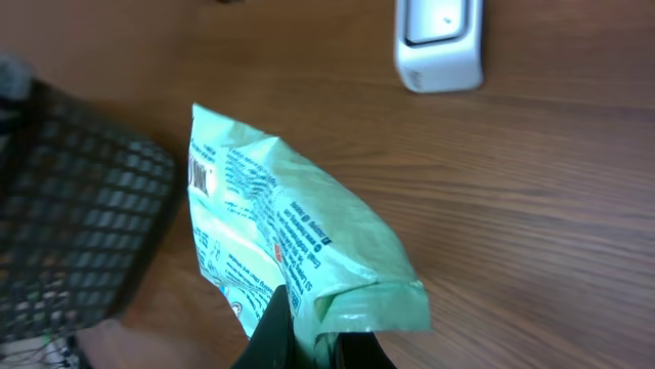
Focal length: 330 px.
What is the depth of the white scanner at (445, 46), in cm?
34.9
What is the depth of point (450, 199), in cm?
36.3
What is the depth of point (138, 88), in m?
0.882
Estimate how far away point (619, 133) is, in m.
0.299
